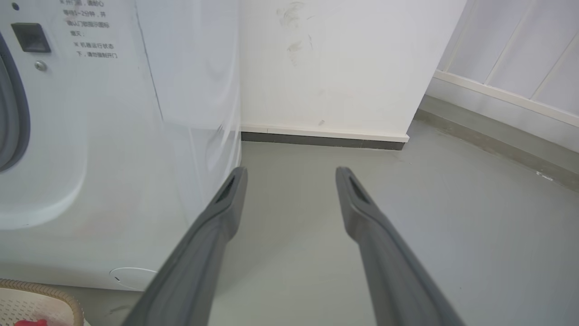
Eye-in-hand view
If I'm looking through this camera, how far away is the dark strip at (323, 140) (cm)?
Its depth is about 92.7 centimeters.
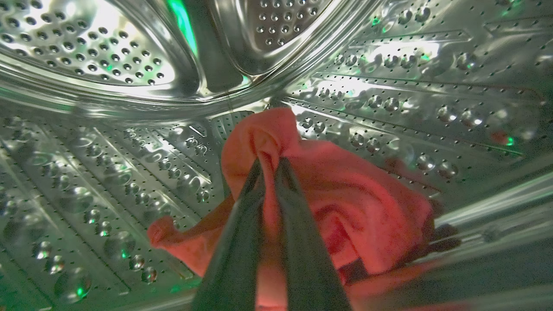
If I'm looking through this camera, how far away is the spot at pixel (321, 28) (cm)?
Its depth is about 28.1 centimeters.
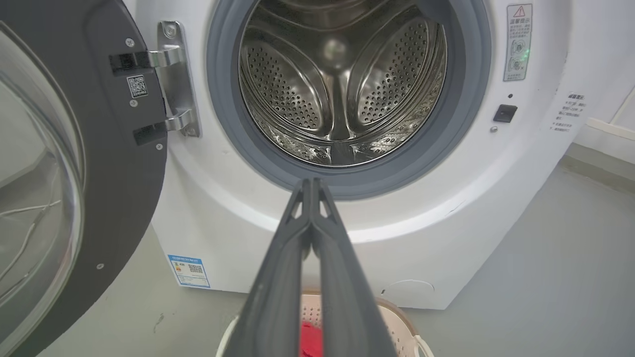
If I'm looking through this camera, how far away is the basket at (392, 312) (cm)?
Its depth is about 42.9 centimeters.
